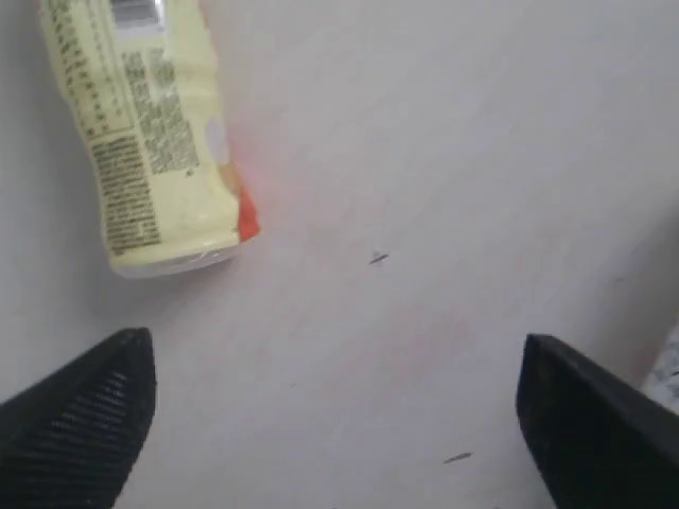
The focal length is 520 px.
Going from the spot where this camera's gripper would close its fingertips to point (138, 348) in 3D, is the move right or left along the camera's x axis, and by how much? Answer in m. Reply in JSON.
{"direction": "left", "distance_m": 0.043}

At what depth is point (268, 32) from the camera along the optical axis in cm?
23.8

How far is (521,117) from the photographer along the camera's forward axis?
22.4cm

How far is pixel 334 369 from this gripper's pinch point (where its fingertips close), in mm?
144

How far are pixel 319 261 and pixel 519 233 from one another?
0.301 feet

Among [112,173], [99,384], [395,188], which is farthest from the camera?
[395,188]

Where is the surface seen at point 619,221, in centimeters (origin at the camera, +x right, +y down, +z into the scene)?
(11.9, -0.4, 22.2)

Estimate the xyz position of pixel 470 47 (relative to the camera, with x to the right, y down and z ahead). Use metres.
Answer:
(0.056, -0.078, 0.223)

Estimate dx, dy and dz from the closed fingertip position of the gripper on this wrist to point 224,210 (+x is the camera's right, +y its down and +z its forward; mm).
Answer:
(-46, -40, 84)

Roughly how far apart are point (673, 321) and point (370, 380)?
135 millimetres

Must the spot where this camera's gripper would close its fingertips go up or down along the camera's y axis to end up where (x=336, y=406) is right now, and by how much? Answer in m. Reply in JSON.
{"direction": "down", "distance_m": 0.056}

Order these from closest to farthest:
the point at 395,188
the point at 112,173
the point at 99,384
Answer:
the point at 99,384 → the point at 112,173 → the point at 395,188

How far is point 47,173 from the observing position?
27.3cm

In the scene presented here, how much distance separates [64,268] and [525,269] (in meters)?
0.234

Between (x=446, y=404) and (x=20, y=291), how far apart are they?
234mm

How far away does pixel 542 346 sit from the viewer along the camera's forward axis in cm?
10.9

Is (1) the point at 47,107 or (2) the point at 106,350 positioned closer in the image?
(2) the point at 106,350

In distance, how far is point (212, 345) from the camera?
0.888 ft

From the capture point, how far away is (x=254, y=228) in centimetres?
21.7

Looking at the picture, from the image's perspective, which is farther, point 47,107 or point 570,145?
point 47,107

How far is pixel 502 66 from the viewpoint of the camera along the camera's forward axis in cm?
22.2

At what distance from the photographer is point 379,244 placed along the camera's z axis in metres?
0.244

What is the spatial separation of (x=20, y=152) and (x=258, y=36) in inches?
5.57

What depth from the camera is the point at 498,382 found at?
0.800 feet

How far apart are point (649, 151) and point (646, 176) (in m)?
0.010

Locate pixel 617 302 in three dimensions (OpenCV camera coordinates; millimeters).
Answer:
(121, 31, 228)
